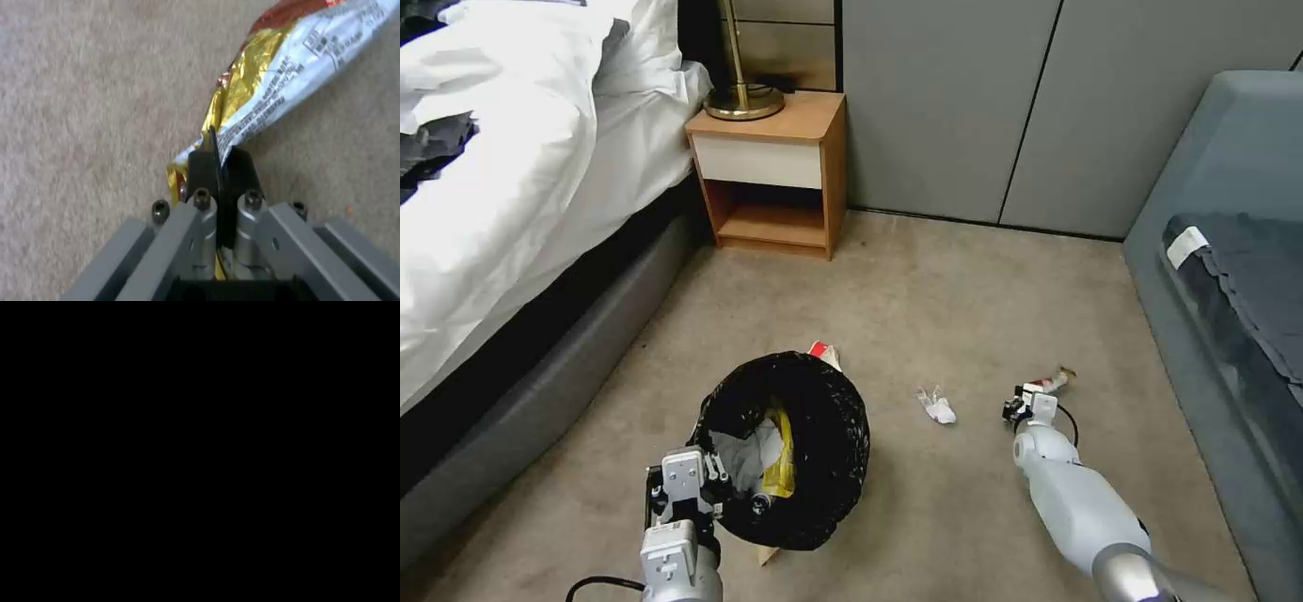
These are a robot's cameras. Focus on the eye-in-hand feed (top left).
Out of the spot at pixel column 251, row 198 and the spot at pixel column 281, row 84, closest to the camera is the spot at pixel column 251, row 198.
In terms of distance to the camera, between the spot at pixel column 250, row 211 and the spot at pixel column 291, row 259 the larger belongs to the spot at pixel column 250, row 211.
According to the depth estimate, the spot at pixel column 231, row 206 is 10.0 cm from the camera.
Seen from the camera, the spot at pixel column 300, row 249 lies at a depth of 6.6 cm.
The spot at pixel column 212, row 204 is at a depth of 9.6 cm.
